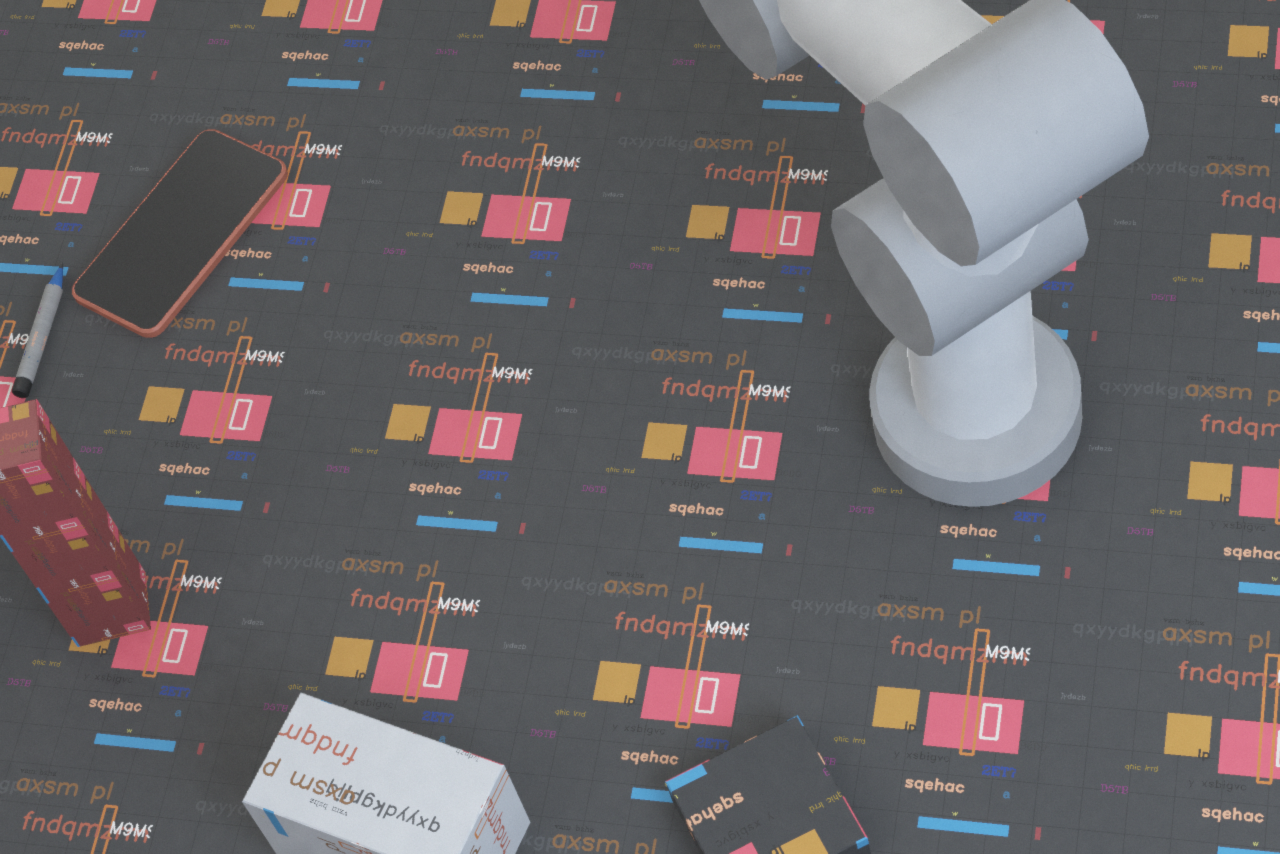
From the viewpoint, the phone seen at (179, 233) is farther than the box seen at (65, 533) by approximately 0.24 metres.
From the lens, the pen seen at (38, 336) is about 1.75 metres away.
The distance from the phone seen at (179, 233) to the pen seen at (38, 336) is 0.11 metres.
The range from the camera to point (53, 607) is 1.60 metres.
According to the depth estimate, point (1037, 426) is 1.58 metres from the camera.
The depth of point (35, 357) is 1.74 metres.
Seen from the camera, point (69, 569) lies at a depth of 1.57 metres.
